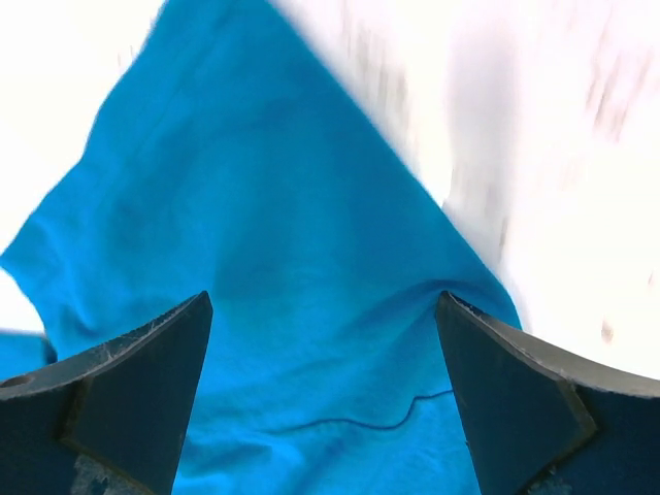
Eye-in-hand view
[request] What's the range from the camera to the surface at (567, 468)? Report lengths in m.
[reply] Roughly 0.070 meters from the viewpoint.
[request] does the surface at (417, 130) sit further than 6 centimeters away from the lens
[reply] Yes.
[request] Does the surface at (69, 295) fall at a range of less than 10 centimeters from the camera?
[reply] No.
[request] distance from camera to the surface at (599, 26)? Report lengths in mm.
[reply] 115 millimeters, roughly.
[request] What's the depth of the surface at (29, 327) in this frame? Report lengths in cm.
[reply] Roughly 18.2 centimeters.
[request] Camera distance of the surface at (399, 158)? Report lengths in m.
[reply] It's 0.135 meters away.
